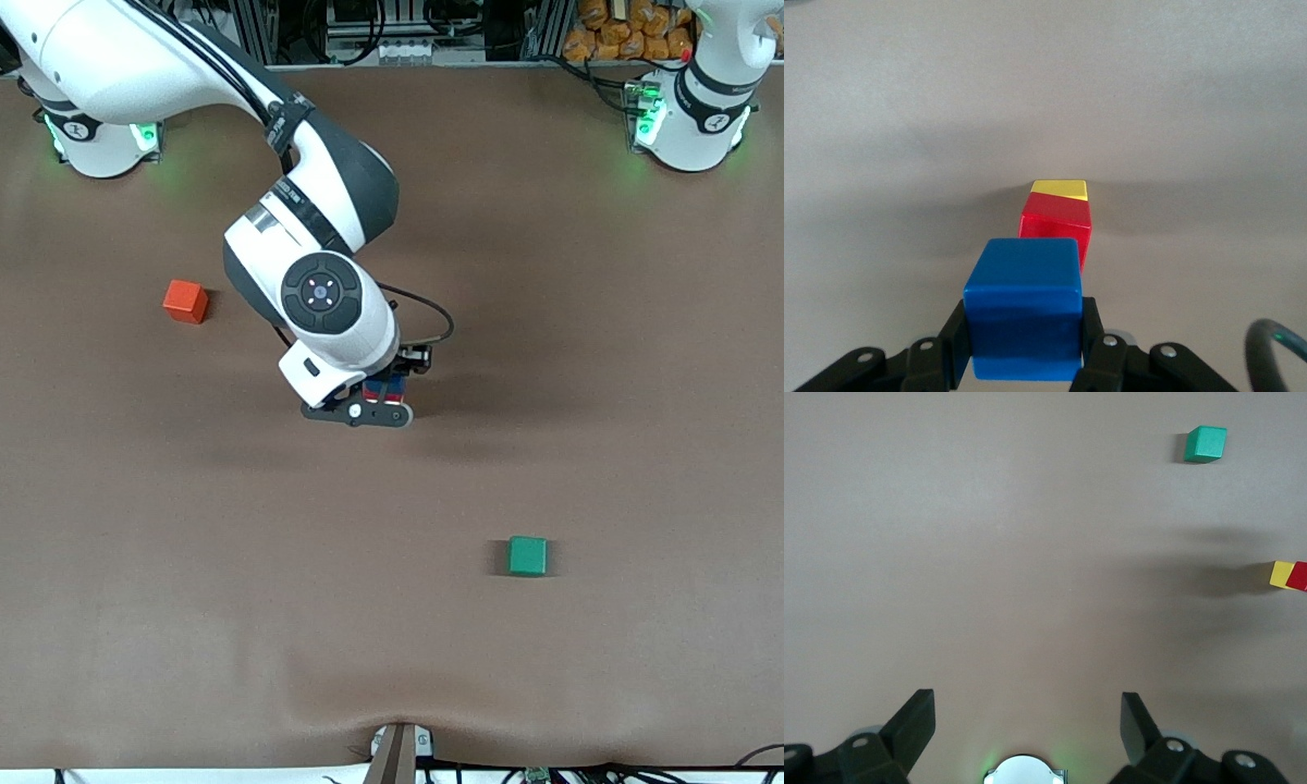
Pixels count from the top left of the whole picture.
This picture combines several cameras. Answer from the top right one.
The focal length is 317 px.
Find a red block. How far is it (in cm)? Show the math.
Location: (1057, 228)
Endpoints: (1021, 223), (1090, 237)
Size in the image = √((1090 − 1021)² + (237 − 223)²) = 70 px
True size ≈ 4.9 cm
Distance from the camera = focal length × true size / size in the image = 317 × 4.9 / 70 = 22.2 cm
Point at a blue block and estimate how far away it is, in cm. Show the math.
Location: (1022, 319)
Endpoints: (964, 309), (1082, 309)
Size in the image = 1082 − 964 = 118 px
True size ≈ 5.0 cm
Distance from the camera = focal length × true size / size in the image = 317 × 5.0 / 118 = 13.4 cm
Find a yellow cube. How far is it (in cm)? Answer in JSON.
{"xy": [1060, 190], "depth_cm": 28.0}
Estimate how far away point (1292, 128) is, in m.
0.273
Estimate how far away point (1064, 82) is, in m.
0.276
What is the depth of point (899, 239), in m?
0.343
